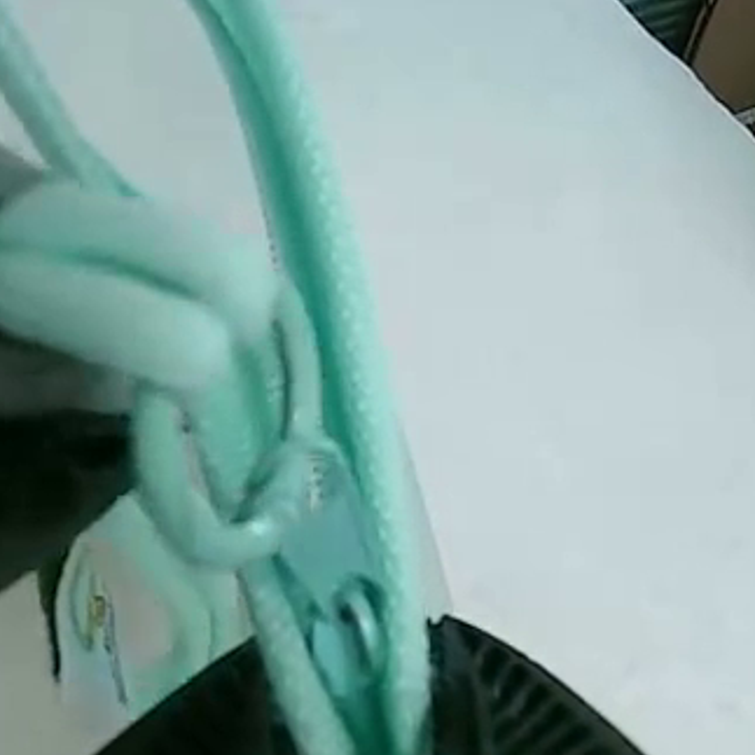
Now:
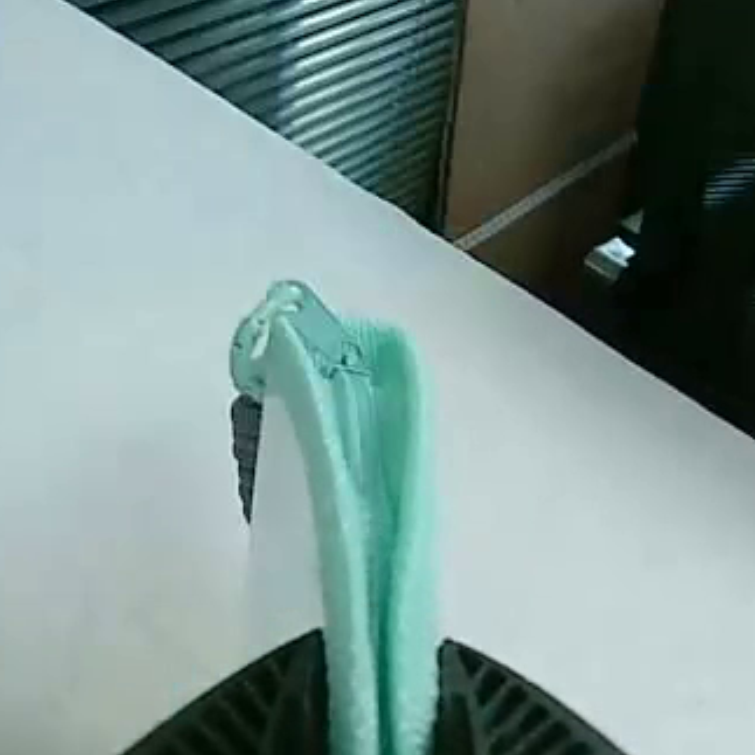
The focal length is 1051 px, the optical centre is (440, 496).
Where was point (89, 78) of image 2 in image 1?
out of view
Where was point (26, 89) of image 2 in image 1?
out of view
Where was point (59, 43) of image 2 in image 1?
out of view
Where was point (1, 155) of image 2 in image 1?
out of view
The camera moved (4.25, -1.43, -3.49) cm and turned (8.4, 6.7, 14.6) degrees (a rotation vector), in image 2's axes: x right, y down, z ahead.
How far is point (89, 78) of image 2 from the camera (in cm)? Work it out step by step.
In image 1: out of view, so can't triangulate
Estimated depth ≈ 58.1 cm
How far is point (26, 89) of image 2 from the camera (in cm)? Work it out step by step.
In image 1: out of view, so can't triangulate
Estimated depth ≈ 56.1 cm
